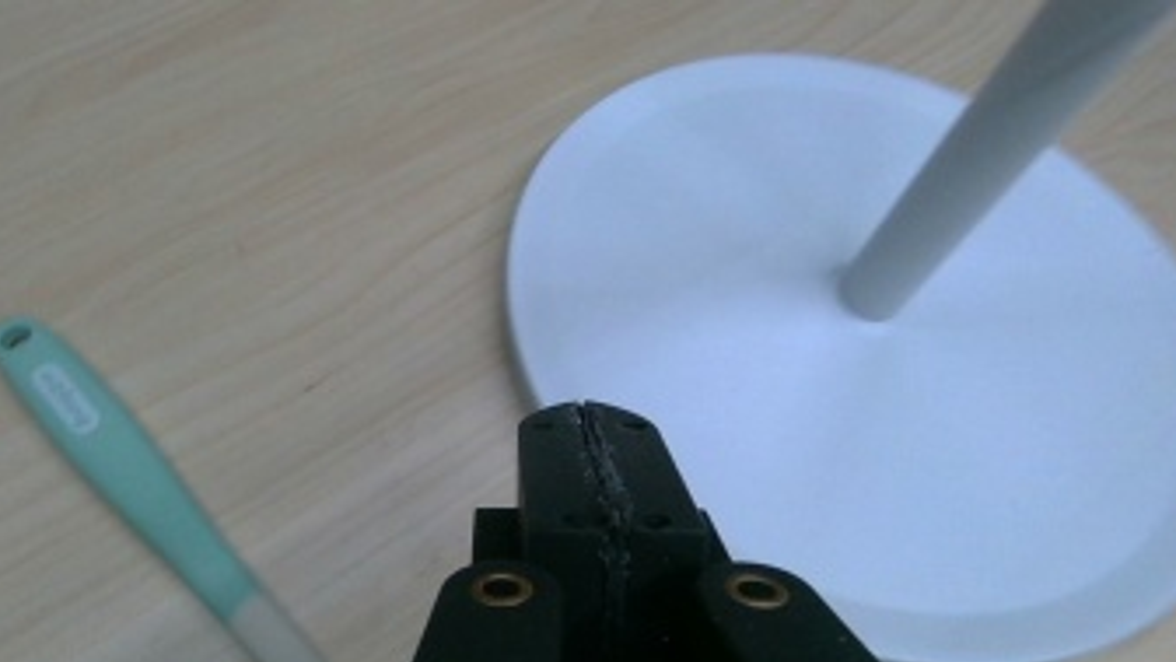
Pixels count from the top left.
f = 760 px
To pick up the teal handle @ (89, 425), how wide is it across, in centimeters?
1.7 centimeters
